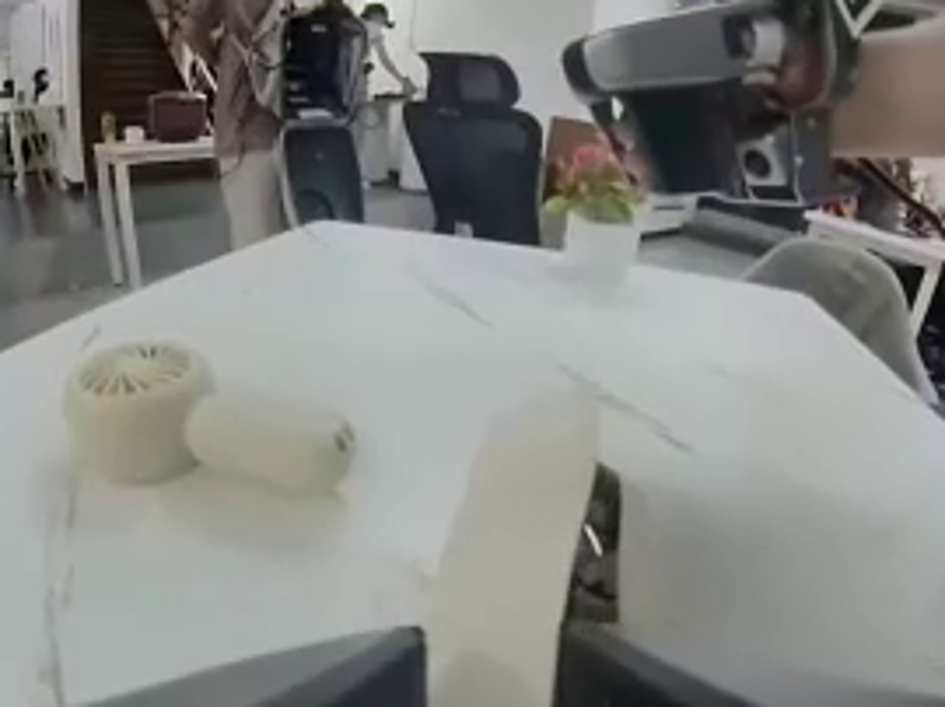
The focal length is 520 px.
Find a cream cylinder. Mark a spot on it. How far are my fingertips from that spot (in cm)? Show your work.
Where the fingertips would meet: at (512, 613), depth ≈ 11.0 cm
Cream cylinder: at (278, 439), depth ≈ 20.5 cm
Ahead = object depth − fingertip depth = 20.5 − 11.0 = 9.5 cm
Right of the fingertips ≈ -8.9 cm
Down from the fingertips ≈ -2.6 cm
Total distance = √(ahead² + right² + down²) = √(9.5² + (-8.9)² + (-2.6)²) = 13.3 cm
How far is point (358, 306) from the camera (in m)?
0.45
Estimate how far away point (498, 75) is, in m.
1.31
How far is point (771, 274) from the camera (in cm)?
96.0
